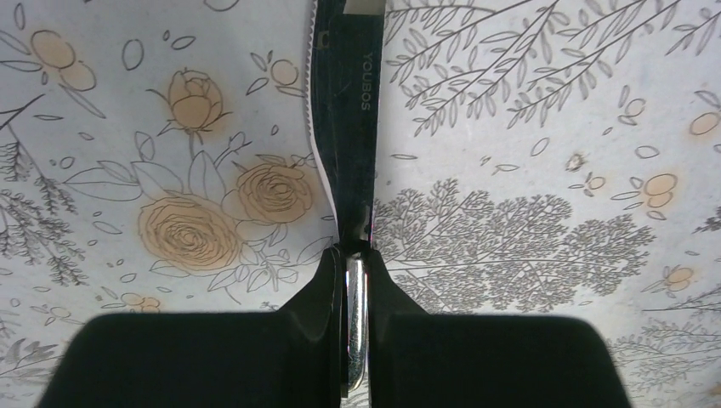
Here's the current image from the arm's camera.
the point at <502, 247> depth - 150 mm.
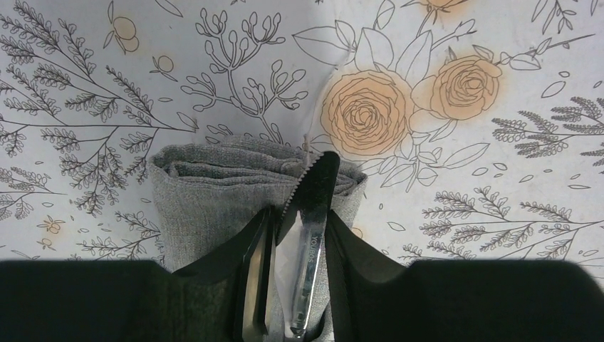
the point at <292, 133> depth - 140 mm.
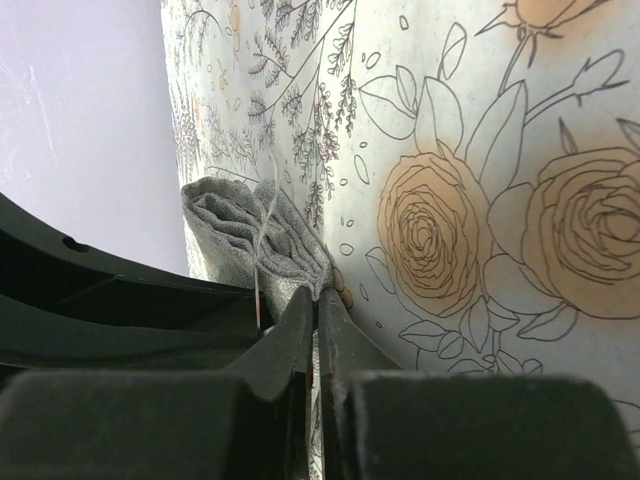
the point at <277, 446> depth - 50 mm.
